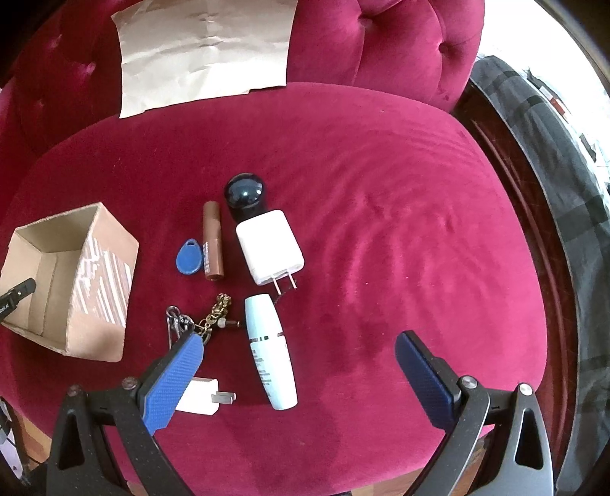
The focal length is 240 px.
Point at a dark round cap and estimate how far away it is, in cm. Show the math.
Pixel: (244, 193)
Edges: (227, 203), (265, 188)
Size in the image = √((265 − 227)² + (203 − 188)²) = 41 px
Actual size ≈ 3.5 cm
Distance = focal length × actual size / size in the image = 240 × 3.5 / 41 = 20.5 cm
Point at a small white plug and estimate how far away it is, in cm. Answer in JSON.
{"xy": [202, 397], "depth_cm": 14.0}
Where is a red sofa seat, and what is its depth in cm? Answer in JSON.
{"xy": [381, 191], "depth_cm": 24.7}
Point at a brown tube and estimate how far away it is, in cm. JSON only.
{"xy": [212, 242], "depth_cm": 19.4}
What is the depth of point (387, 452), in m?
0.157
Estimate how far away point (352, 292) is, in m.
0.206
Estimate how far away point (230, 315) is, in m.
0.189
